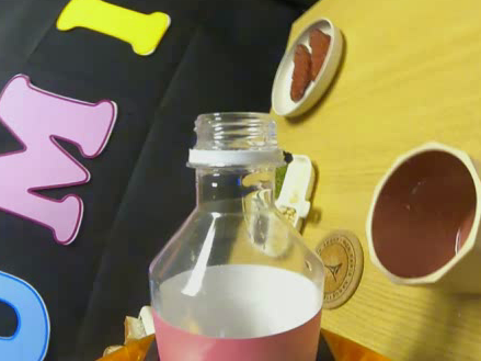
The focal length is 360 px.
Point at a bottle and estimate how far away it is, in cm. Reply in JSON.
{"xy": [236, 268], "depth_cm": 10.2}
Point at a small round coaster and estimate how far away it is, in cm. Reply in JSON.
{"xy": [338, 249], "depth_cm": 38.2}
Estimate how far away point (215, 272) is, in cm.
10.2
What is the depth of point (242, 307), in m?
0.099
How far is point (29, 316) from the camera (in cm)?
58.2
